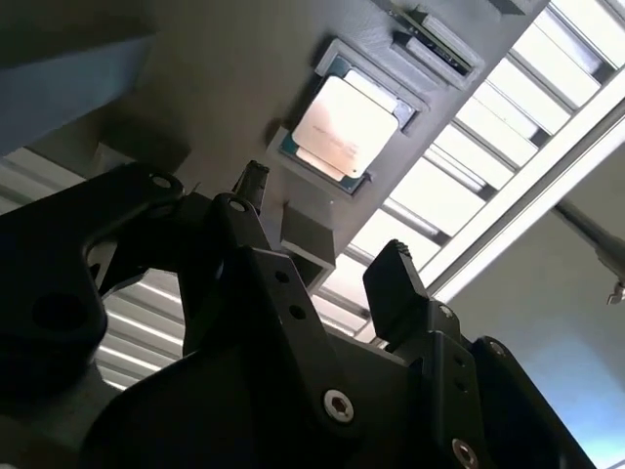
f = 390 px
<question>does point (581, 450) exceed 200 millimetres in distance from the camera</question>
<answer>No</answer>
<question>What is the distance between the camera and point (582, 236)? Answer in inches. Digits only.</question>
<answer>17</answer>
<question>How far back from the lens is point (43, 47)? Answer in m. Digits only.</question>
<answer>0.10</answer>
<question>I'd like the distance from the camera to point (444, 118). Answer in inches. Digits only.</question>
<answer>8</answer>
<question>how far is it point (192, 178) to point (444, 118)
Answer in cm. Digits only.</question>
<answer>14</answer>
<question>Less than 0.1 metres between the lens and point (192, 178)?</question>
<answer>No</answer>
